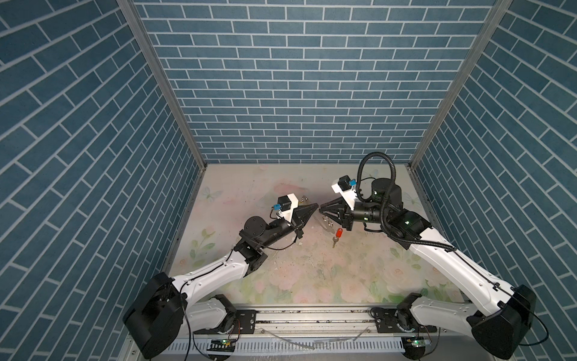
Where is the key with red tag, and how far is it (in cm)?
(338, 234), 96.6 cm
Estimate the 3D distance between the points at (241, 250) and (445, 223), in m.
0.93
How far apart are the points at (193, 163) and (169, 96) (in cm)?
37.0
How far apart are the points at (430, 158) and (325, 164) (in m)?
0.53
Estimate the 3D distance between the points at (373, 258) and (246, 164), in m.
0.82
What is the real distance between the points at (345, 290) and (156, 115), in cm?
99.4
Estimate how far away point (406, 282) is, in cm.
84.3
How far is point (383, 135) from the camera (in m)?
1.13
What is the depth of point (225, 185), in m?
1.15
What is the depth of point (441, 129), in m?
1.04
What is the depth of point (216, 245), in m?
0.93
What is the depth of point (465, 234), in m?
0.89
